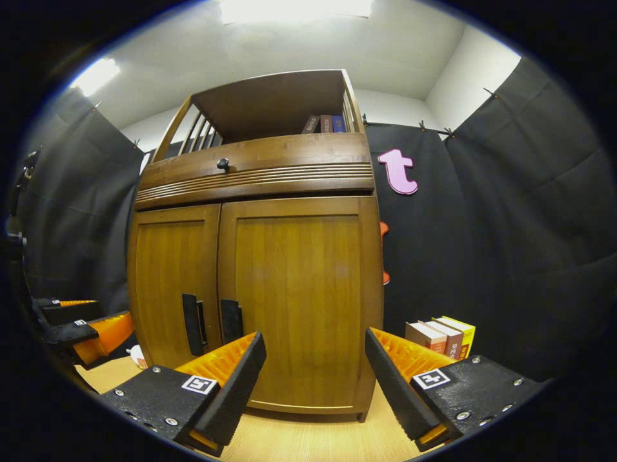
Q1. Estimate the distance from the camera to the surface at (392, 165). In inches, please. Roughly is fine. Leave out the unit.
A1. 38

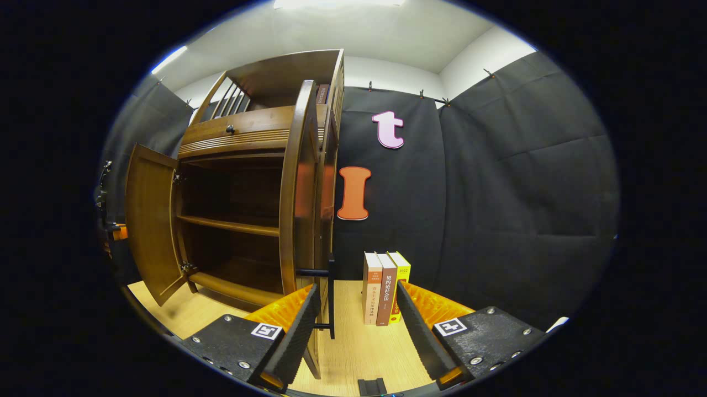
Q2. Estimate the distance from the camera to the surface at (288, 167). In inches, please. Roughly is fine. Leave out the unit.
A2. 5

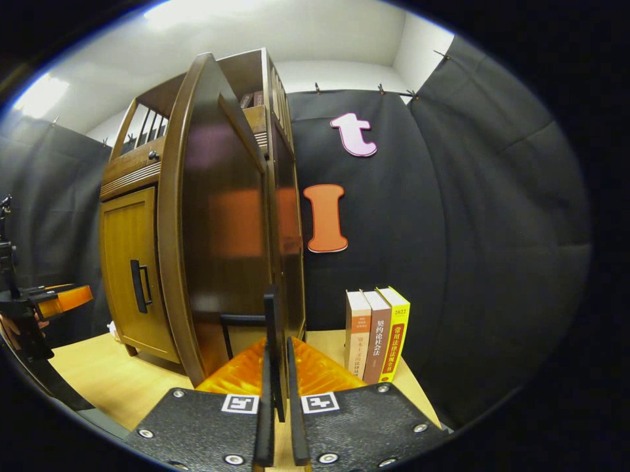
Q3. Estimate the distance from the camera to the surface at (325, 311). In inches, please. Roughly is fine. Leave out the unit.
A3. 35

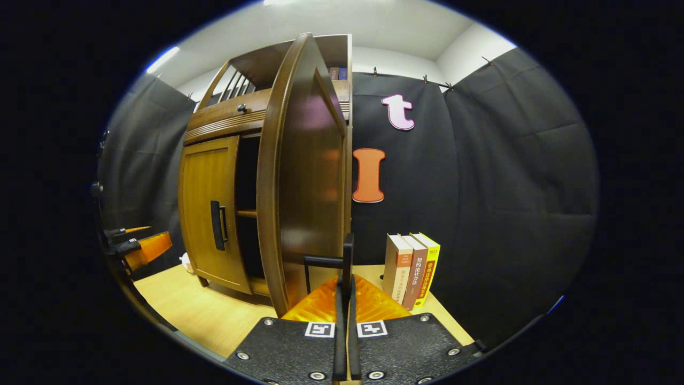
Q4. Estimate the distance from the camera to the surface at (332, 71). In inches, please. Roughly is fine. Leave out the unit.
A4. 22

